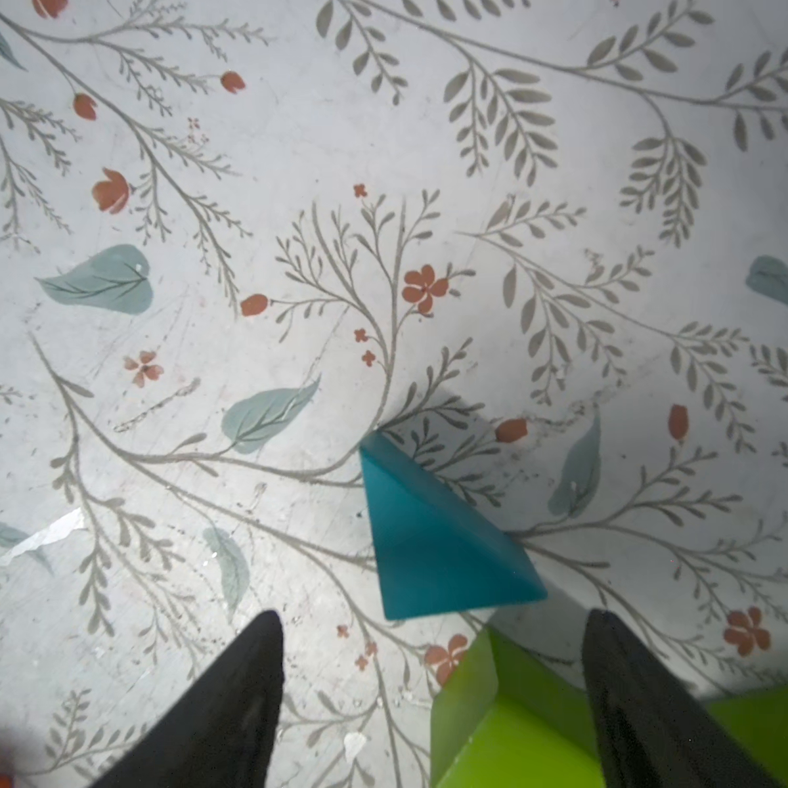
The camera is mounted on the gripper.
**What lateral offset separates the teal wedge at <437, 540> from the gripper's fingertips?**
Left 1 mm

**In the wrist image, what vertical offset does the teal wedge at <437, 540> have from the end effector's pointing axis?**
Up 9 mm

**How far must the end effector move forward until its tips are level with the teal wedge at <437, 540>?**
18 mm

